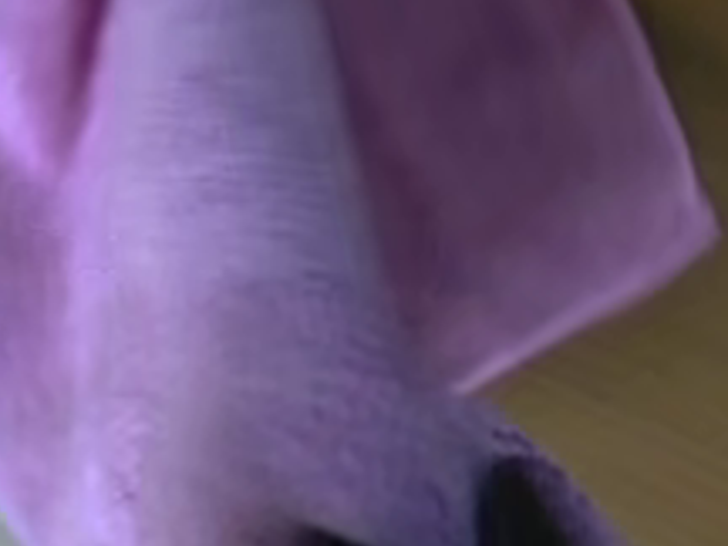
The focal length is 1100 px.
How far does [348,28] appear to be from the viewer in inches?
10.31

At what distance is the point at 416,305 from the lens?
272mm

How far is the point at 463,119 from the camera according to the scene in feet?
0.88

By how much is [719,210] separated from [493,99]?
6.5 centimetres

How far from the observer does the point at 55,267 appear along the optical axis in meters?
0.26

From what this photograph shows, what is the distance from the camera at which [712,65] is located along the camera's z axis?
0.27m

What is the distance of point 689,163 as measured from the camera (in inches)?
10.73

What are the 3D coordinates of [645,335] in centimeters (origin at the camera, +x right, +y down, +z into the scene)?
(7.1, 1.5, 27.7)

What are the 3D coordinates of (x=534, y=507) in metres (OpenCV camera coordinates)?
(0.013, 0.018, 0.086)

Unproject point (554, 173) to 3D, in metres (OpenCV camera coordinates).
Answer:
(0.048, -0.025, 0.270)

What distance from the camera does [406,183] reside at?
268 mm

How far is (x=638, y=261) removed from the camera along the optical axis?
0.900 ft

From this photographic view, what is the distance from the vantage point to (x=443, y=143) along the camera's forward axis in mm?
268
